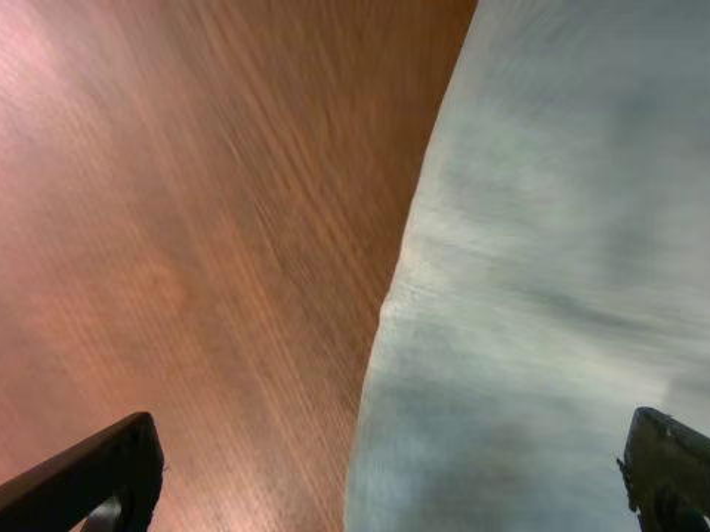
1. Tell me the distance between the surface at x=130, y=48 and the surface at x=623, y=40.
126 mm
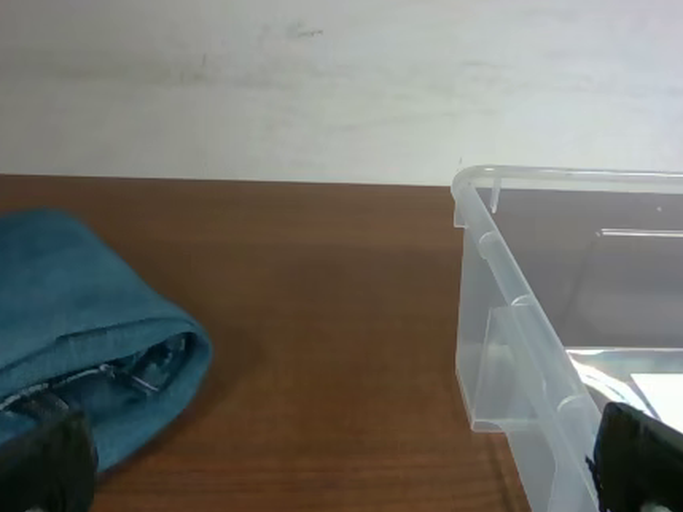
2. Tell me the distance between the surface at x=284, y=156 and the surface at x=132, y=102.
180 mm
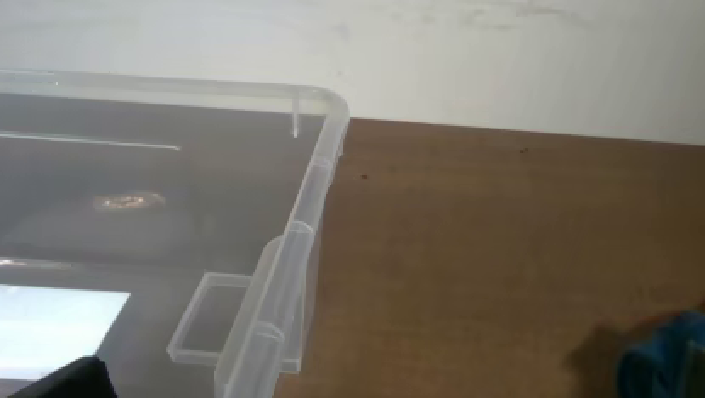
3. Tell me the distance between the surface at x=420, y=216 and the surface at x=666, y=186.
257 mm
